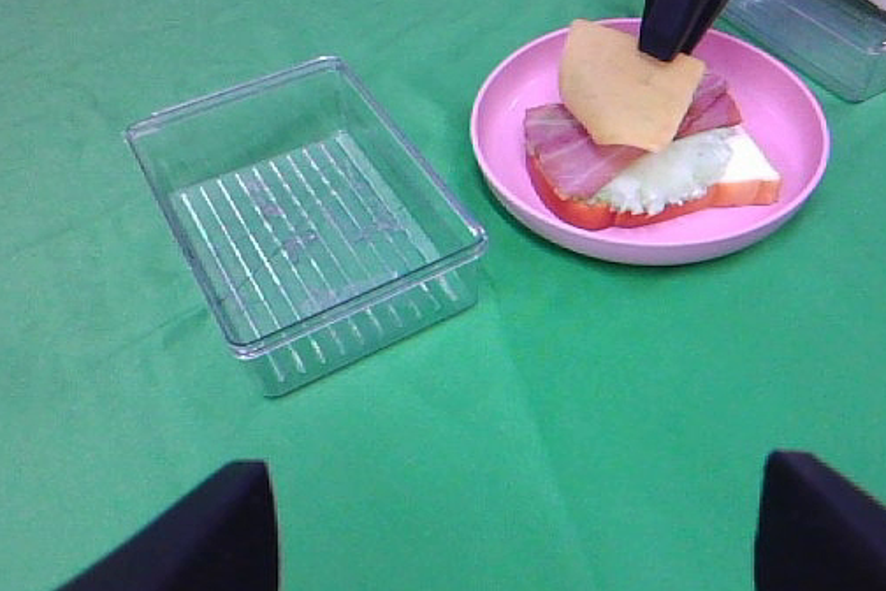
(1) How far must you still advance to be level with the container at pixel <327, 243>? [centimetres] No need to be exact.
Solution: Counting only the direction the gripper points, the container at pixel <327, 243> is ahead of the jaw tips by 37 centimetres.
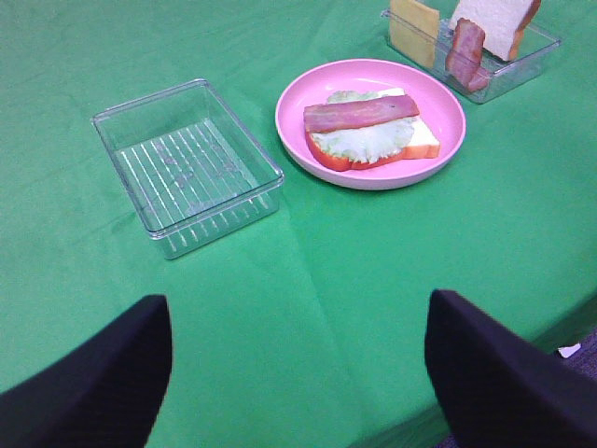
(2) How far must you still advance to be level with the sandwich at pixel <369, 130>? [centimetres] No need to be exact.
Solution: Counting only the direction the gripper points, the sandwich at pixel <369, 130> is ahead of the jaw tips by 40 centimetres.
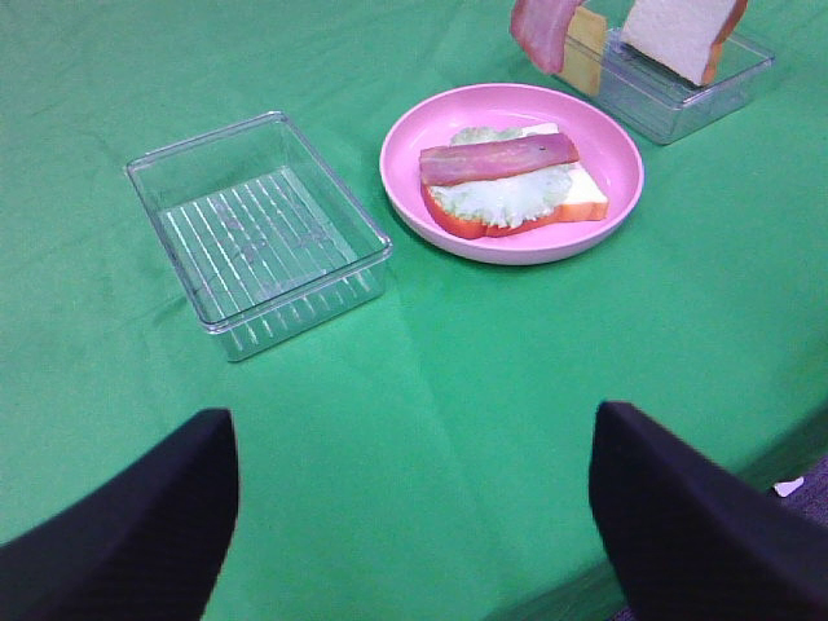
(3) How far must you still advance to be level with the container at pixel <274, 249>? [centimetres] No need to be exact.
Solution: Counting only the direction the gripper points, the container at pixel <274, 249> is ahead of the jaw tips by 37 centimetres.
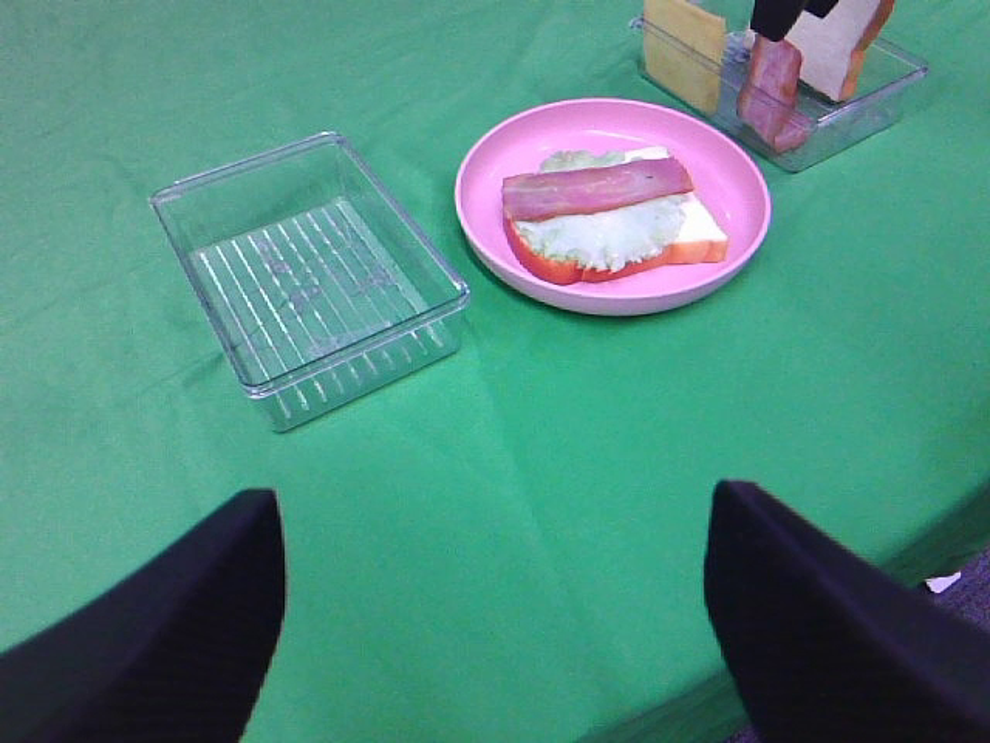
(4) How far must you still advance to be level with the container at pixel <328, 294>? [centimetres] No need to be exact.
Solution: Counting only the direction the gripper points, the container at pixel <328, 294> is ahead of the jaw tips by 38 centimetres.
